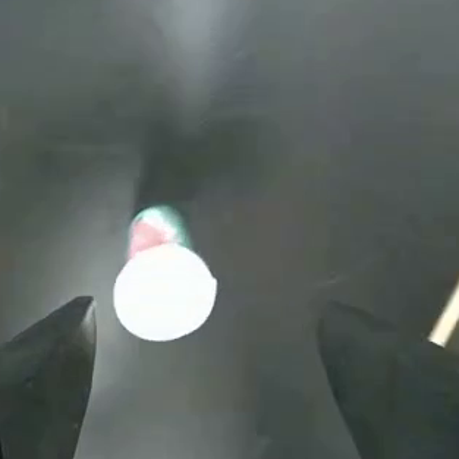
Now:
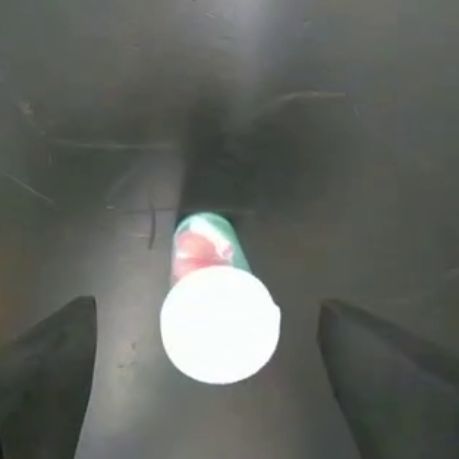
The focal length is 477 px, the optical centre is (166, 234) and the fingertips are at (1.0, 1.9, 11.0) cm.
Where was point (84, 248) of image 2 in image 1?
[53, 236]
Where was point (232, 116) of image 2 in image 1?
[182, 124]
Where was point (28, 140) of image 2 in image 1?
[3, 140]
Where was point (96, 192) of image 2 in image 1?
[62, 187]
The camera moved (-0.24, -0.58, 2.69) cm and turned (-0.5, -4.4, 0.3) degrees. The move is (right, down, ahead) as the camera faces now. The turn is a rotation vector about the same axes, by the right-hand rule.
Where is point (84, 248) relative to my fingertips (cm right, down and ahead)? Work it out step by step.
In image 1: (53, 236)
Lens distortion: small
Without the rotation = (53, 236) rotated by (0.5, 4.4, -0.3) degrees = (91, 232)
Disparity in y = 232 - 248 = -16 px
Pixels from centre = 232 - 234 = -2 px
Depth = (focal length × move down - pixels from centre × move ahead) / disparity = (477 × (-0.58) - (-2) × 2.69) / (-16) = (-276.66 - (-5.38)) / (-16) = -271.28 / (-16) = 17.0 cm
Right of the camera = (x - centre x) × depth / focal length = (84 - 166) × 17.0 / 477 = -2.9 cm
Down from the camera = (y - centre y) × depth / focal length = (248 - 234) × 17.0 / 477 = 0.5 cm
Offset = (right, down, depth) - fingertips = (-2.9, 0.5, 17.0) - (1.0, 1.9, 11.0) = (-3.9, -1.4, 6.0) cm
Is that point where the fingertips would close? no
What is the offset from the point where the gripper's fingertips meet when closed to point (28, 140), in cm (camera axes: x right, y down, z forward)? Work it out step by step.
In image 1: (3, 140)
Lens distortion: small, but the point shifts too little to triangulate reliably
Depth ≈ 15.8 cm
Right of the camera = (x - centre x) × depth / focal length = (28 - 166) × 15.8 / 477 = -4.6 cm
Down from the camera = (y - centre y) × depth / focal length = (140 - 234) × 15.8 / 477 = -3.1 cm
Offset = (right, down, depth) - fingertips = (-4.6, -3.1, 15.8) - (1.0, 1.9, 11.0) = (-5.6, -5.0, 4.8) cm
Is that point where the fingertips would close? no
